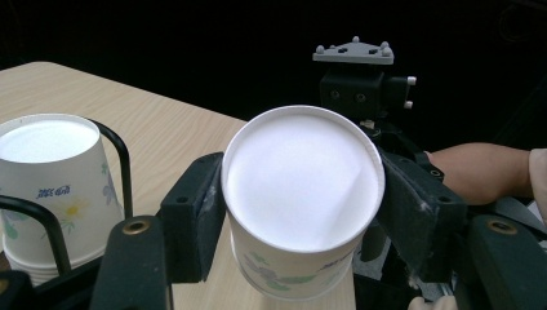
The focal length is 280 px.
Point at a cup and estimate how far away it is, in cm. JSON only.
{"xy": [303, 194], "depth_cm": 8.5}
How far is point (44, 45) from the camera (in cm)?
112.0
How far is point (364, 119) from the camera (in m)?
0.201
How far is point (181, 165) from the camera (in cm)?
38.9
